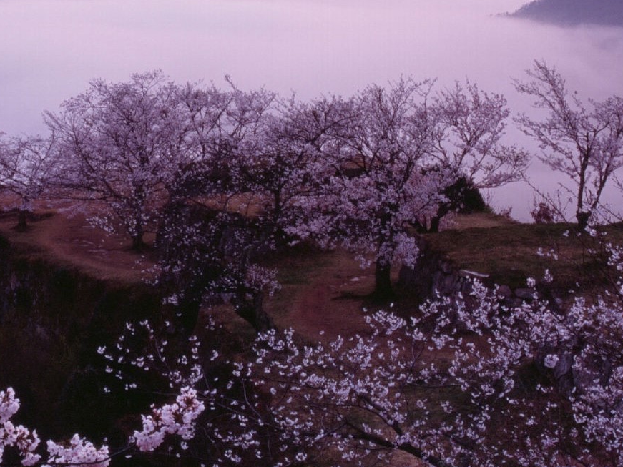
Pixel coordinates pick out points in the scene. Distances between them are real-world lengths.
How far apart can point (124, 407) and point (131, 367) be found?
2.92ft

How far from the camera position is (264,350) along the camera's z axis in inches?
710

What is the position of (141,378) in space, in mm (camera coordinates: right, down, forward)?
(-3690, 3106, 19071)

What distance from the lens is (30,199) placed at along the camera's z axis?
28206 mm

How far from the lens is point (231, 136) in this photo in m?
27.9

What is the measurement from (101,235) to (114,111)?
4.09 meters

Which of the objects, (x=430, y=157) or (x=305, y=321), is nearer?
(x=305, y=321)

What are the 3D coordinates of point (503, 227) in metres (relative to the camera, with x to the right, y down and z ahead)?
(5.05, -0.26, 25.61)

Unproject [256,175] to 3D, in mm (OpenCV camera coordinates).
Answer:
(-1726, -1759, 26706)

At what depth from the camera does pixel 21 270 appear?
24690mm

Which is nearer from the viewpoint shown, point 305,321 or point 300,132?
point 305,321

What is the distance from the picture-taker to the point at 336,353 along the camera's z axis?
57.9 ft

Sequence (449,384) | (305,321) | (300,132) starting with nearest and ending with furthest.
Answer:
(449,384) → (305,321) → (300,132)

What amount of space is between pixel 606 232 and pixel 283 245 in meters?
9.52

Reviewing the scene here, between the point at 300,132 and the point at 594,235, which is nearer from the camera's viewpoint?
the point at 594,235

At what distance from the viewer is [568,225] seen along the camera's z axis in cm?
2486

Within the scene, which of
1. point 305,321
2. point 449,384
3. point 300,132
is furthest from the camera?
point 300,132

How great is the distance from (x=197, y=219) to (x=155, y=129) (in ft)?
14.1

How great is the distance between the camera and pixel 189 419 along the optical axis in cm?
820

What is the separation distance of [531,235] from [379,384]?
1224cm

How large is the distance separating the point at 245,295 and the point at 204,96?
1015 centimetres

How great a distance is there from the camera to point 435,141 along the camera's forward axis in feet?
90.9

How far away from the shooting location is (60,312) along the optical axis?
23.0 metres
